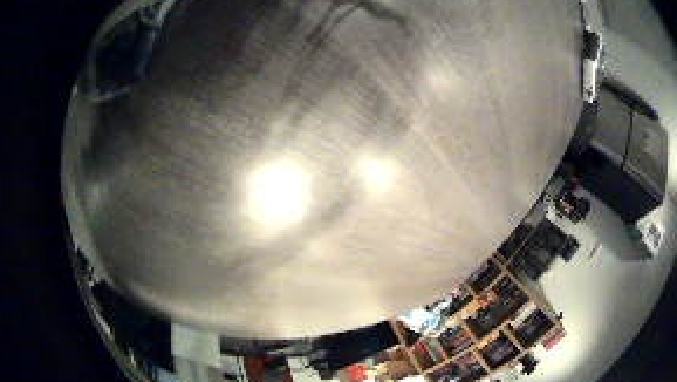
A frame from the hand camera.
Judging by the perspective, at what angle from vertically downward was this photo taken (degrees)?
37
